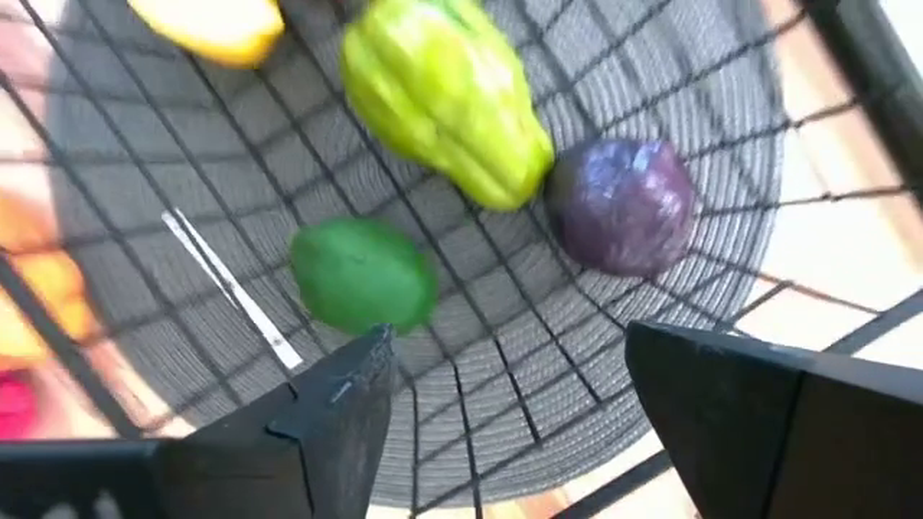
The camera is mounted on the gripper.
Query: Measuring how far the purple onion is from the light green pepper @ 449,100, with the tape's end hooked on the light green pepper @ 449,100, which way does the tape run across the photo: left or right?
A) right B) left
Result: A)
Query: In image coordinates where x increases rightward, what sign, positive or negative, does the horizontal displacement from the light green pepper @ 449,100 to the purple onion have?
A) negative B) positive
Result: B)
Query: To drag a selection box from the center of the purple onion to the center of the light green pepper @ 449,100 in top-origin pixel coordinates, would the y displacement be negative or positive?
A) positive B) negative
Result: B)
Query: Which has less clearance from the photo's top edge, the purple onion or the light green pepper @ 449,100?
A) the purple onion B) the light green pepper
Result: B)
